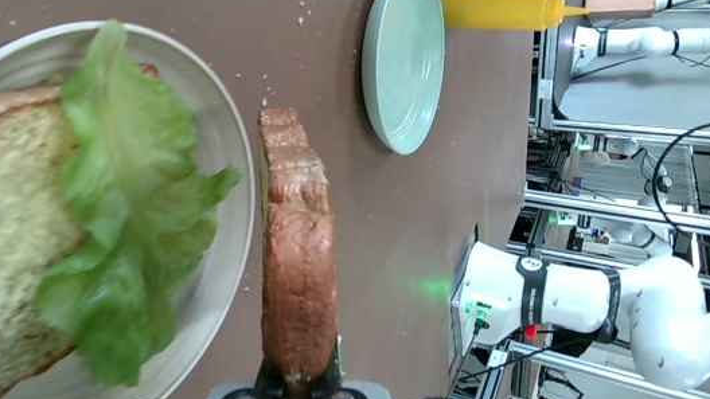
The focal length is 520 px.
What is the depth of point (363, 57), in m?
0.487
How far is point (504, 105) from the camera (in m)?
1.162
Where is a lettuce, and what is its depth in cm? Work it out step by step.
Pixel: (124, 225)
Endpoints: (117, 384), (157, 79)
Size in pixels = √((157 - 117)² + (384 - 79)²) = 308 px
Physical size ≈ 14.0 cm
Depth = focal length × physical size / size in pixels = 520 × 14.0 / 308 = 23.6 cm
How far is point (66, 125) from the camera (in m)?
0.210
